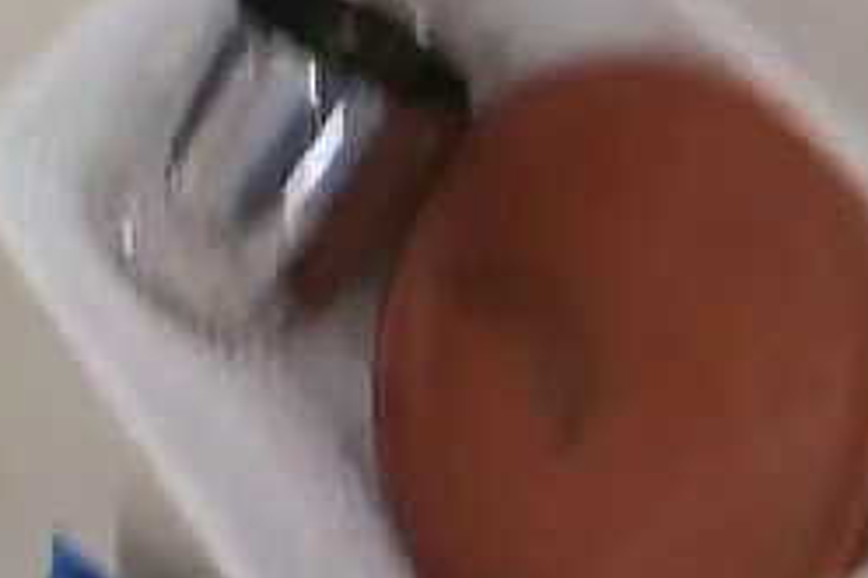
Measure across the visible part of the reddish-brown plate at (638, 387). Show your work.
Physical size ≈ 12.7 cm
Edge pixels: (408, 547), (856, 194)
Size in pixels = √((856 − 408)² + (547 − 194)²) = 570 px
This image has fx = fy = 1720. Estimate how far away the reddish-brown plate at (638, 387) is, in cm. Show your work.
Depth = focal length × physical size / size in pixels = 1720 × 12.7 / 570 = 38.3 cm
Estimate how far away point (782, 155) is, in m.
0.344
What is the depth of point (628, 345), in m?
0.363
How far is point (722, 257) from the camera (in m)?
0.350
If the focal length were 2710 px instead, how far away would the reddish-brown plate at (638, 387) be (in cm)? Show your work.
Depth = focal length × physical size / size in pixels = 2710 × 12.7 / 570 = 60.4 cm
